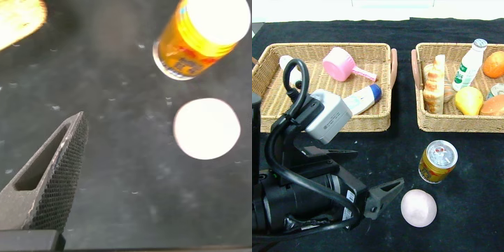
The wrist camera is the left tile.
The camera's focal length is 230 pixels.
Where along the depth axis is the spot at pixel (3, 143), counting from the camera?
22.9 centimeters

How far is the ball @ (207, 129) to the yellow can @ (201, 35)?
9.5 centimeters

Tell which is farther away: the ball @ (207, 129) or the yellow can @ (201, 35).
The ball

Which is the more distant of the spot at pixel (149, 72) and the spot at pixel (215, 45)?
The spot at pixel (149, 72)

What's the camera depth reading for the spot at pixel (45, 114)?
23.9 centimeters

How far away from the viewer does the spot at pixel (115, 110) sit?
25.2 centimeters

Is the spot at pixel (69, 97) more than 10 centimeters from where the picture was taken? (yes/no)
Yes

